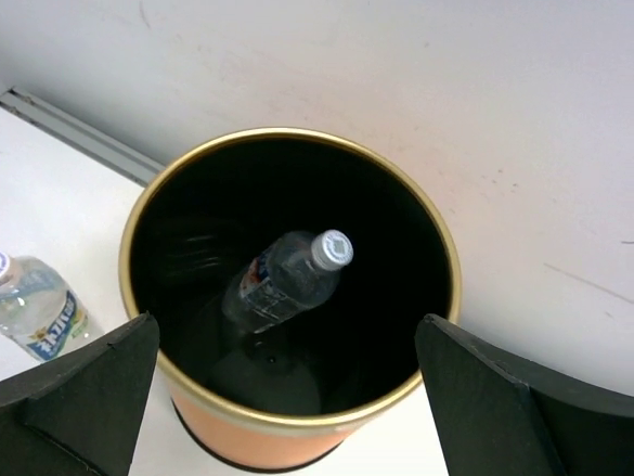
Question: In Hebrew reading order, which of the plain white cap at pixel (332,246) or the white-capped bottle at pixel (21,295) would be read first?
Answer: the plain white cap

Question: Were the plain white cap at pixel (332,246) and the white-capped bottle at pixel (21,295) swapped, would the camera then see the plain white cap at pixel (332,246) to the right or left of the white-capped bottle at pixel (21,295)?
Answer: left

